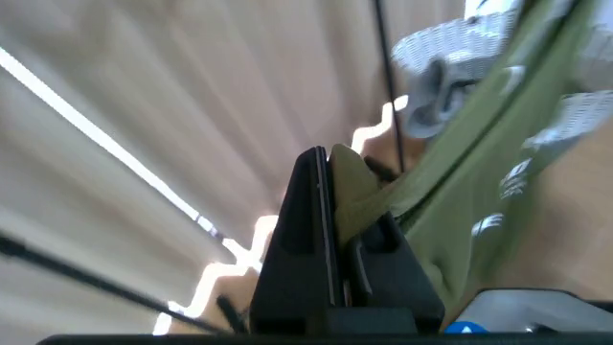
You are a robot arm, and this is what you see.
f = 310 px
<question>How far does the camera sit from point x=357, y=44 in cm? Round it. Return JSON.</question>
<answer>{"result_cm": 99}</answer>
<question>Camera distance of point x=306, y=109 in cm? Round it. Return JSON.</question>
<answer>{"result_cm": 101}</answer>
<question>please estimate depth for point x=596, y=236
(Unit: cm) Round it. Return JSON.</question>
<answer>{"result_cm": 81}</answer>
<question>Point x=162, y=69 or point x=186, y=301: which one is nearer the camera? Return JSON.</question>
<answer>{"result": "point x=162, y=69"}</answer>
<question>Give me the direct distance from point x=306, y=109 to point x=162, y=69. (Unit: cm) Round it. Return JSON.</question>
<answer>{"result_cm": 46}</answer>
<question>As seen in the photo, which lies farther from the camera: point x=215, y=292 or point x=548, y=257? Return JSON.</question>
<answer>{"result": "point x=215, y=292"}</answer>
